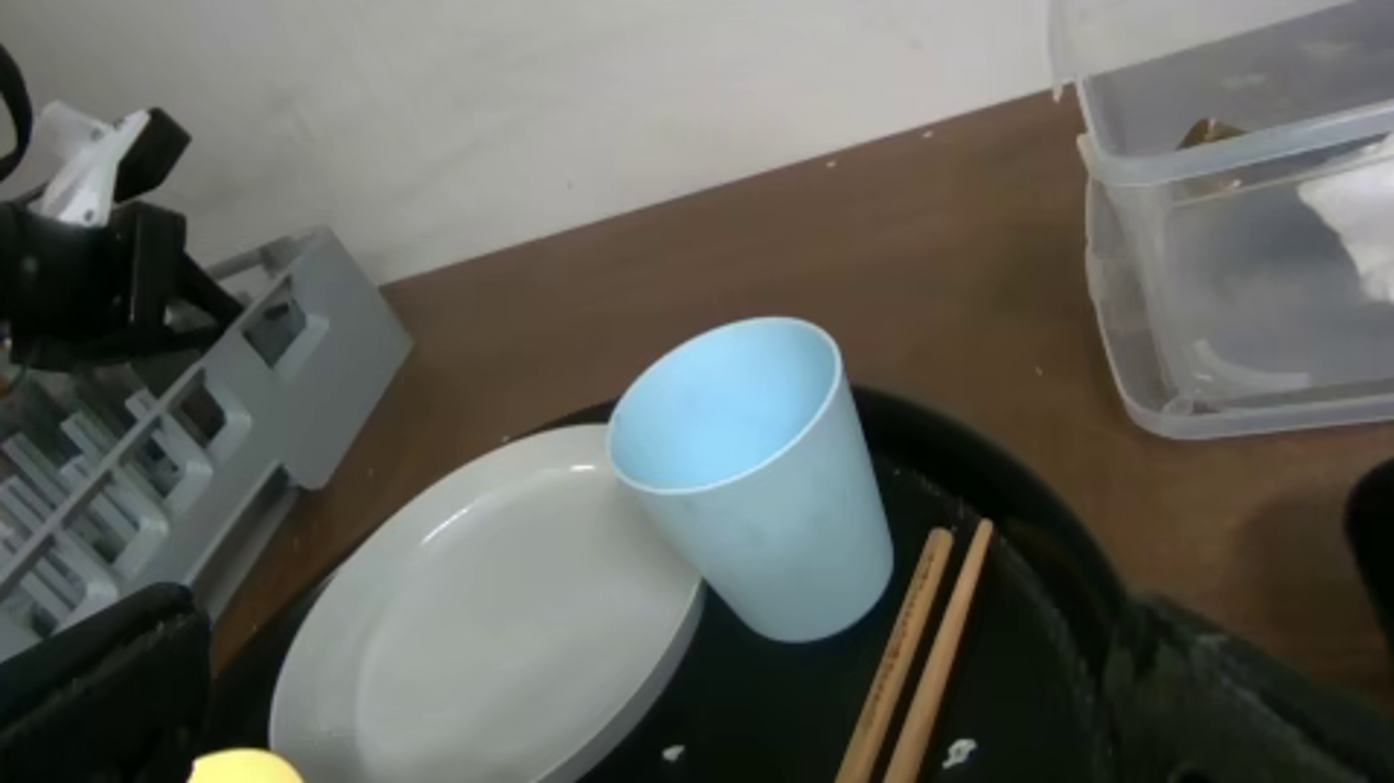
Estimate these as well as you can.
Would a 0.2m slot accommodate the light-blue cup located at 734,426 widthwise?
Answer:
yes
